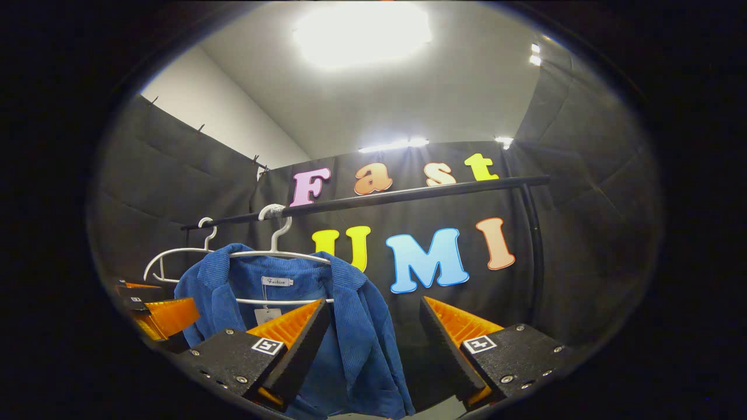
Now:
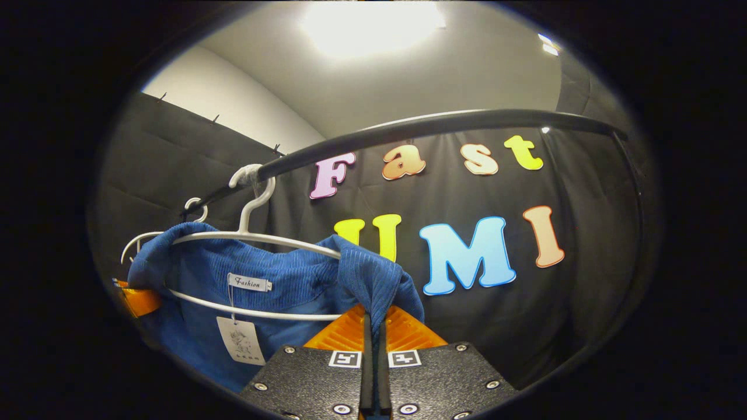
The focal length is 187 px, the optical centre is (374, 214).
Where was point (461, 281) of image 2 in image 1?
[422, 281]
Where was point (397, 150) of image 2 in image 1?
[368, 168]
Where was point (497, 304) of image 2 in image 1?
[455, 300]
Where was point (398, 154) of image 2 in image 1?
[368, 171]
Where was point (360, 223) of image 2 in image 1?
[335, 233]
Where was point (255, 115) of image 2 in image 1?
[236, 122]
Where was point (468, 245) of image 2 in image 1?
[427, 252]
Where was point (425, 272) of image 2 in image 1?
[391, 274]
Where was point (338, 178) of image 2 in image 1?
[315, 192]
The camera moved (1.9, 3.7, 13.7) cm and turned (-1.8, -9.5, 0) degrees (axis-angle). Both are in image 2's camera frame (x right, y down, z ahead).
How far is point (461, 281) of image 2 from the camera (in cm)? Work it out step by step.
Match in image 1: (422, 281)
Lens distortion: too large to triangulate
Depth by eye ≈ 58.4 cm
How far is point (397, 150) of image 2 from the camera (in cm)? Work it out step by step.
Match in image 1: (368, 168)
Lens distortion: too large to triangulate
Depth by eye ≈ 98.3 cm
